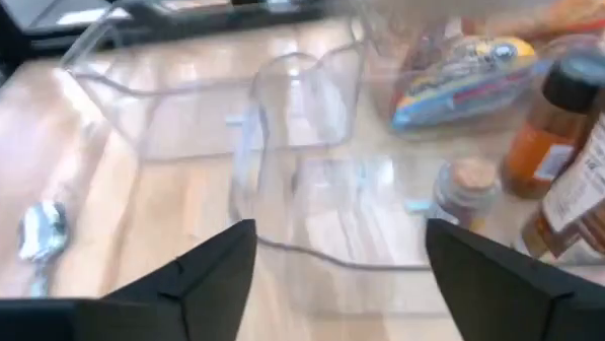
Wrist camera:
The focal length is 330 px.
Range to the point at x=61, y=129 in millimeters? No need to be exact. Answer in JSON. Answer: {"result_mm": 398}
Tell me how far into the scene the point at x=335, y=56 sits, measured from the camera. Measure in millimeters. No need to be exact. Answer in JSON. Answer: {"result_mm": 463}
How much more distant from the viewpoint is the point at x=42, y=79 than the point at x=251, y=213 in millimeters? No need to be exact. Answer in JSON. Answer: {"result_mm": 206}
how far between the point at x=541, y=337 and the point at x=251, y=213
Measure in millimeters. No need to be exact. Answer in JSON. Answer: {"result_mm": 243}
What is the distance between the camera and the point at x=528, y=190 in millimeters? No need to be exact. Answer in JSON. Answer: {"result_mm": 257}
